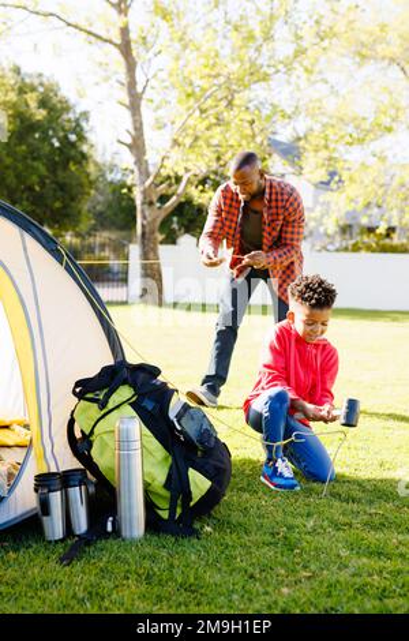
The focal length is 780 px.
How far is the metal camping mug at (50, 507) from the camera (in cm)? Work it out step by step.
Edges: (45, 472), (57, 541)
Physical size across the view ~ 26.6 cm
Apparent size = sqrt((57 - 45)**2 + (541 - 472)**2) = 70 px
Distance from the camera = focal length * physical size / apparent size = 780 * 26.6 / 70 = 296.4 cm
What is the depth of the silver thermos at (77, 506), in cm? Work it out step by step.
Edges: (73, 469), (83, 535)
Physical size across the view ~ 25.9 cm
Apparent size = sqrt((83 - 73)**2 + (535 - 469)**2) = 67 px
Distance from the camera = focal length * physical size / apparent size = 780 * 25.9 / 67 = 301.5 cm
